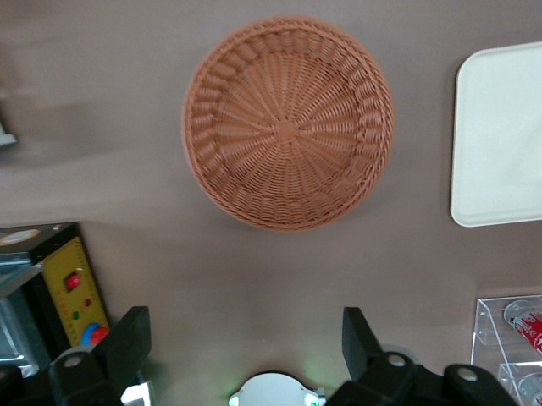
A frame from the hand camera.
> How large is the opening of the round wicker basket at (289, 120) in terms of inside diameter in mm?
274
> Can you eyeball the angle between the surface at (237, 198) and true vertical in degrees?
28
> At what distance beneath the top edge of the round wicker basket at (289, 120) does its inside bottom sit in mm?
51
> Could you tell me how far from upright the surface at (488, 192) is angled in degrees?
89
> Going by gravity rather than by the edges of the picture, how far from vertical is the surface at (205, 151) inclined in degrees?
29
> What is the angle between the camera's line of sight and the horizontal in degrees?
71
